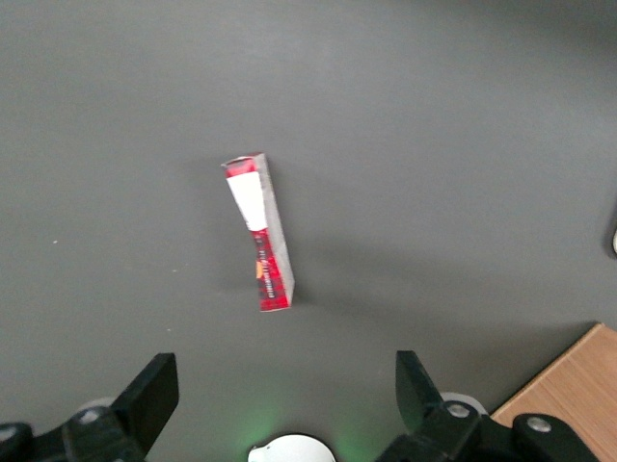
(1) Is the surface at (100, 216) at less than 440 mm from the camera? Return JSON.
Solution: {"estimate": false}
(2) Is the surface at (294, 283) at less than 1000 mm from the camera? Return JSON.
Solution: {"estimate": true}
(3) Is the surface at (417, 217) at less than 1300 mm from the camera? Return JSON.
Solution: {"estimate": true}
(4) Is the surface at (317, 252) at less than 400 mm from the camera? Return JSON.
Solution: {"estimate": false}
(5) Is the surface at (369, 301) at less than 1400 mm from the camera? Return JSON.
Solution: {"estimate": true}
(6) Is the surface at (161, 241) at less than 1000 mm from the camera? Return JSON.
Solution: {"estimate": true}
